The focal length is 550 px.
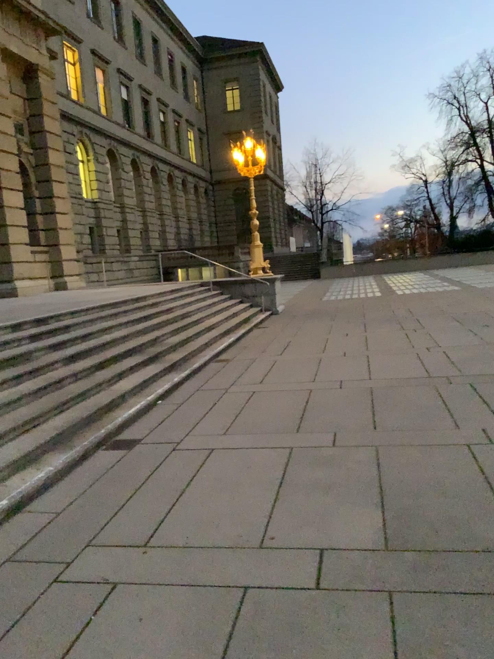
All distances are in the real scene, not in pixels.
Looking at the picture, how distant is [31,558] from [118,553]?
1.80 ft

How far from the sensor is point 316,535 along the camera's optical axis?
3348 mm

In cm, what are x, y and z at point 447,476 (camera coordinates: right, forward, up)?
(146, 397, -112)

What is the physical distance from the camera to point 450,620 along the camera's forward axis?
2.49 metres

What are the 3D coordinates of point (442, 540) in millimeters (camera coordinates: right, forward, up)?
(1132, 3152, -1256)

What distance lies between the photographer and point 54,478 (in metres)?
4.55

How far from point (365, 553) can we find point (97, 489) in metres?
2.22

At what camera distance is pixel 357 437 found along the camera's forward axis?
16.1ft

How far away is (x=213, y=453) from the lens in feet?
16.1

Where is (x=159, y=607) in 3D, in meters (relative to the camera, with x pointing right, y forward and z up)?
(-0.44, 2.79, -1.45)

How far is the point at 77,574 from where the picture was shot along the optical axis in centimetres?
315

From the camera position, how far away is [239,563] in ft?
10.2

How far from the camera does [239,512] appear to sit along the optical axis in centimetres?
374

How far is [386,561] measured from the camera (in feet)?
9.85
